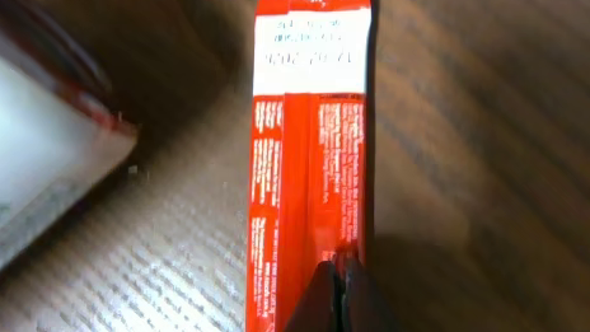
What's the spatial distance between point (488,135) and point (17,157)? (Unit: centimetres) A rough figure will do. 11 cm
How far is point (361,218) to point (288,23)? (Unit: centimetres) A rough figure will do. 6 cm
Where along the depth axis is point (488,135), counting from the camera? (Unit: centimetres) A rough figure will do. 11 cm
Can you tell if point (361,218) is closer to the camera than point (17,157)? no
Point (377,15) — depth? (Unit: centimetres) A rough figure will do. 12 cm
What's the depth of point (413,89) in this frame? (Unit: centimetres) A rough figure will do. 12 cm
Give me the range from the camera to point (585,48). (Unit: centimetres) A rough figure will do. 11 cm
